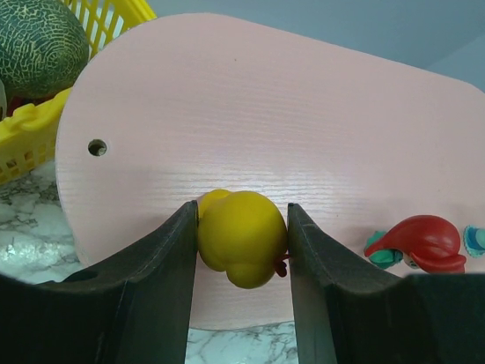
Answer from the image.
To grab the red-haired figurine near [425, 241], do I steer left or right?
Hmm, right.

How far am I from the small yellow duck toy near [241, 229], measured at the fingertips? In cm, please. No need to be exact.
Looks like 2 centimeters.

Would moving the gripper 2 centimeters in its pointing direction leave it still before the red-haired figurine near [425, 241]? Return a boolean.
false

